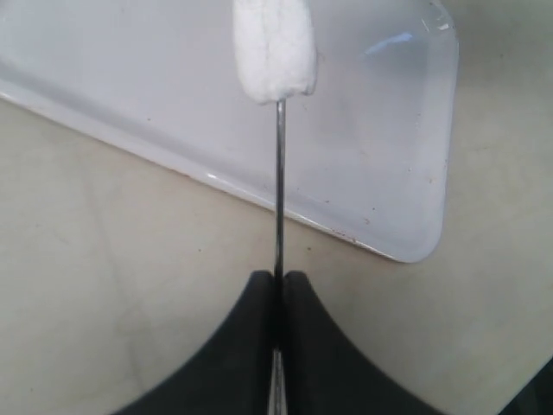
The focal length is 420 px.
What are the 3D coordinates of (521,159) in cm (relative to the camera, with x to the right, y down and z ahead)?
(18.8, -2.2, 32.8)

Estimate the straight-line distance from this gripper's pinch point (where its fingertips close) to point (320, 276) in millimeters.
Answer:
99

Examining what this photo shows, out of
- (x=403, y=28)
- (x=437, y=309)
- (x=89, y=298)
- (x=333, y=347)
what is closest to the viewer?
(x=333, y=347)

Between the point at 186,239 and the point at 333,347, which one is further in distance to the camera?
the point at 186,239

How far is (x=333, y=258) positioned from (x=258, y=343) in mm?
147

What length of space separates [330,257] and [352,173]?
0.052 meters

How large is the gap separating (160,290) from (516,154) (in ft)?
0.933

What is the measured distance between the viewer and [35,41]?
17.5 centimetres

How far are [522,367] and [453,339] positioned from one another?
6.4 centimetres

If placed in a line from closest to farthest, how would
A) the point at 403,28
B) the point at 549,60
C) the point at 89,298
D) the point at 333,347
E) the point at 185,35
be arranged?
the point at 333,347
the point at 89,298
the point at 185,35
the point at 403,28
the point at 549,60

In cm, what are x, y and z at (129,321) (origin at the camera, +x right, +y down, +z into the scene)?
(-5.7, 5.2, 16.7)

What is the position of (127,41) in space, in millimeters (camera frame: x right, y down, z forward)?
(-67, -67, 194)

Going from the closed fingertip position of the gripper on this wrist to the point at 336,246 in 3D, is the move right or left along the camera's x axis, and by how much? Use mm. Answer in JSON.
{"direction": "right", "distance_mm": 31}

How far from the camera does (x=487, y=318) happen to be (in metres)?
0.267

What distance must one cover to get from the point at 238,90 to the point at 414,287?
5.81 inches

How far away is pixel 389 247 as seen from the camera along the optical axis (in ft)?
0.761

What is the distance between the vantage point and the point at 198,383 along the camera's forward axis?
66 millimetres

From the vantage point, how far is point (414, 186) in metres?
0.260

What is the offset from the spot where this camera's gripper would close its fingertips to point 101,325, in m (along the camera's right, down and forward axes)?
(-0.067, 0.020, 0.043)

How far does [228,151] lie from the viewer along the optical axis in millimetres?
206

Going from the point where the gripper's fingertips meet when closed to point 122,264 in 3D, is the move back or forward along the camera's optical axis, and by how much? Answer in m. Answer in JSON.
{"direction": "forward", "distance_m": 0.052}

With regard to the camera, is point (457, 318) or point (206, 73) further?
point (457, 318)

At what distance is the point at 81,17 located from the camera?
18.7 cm

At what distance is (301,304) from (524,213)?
0.280m

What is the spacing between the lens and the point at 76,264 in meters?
0.163

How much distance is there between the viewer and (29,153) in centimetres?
16.5

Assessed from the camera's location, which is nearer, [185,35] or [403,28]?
[185,35]
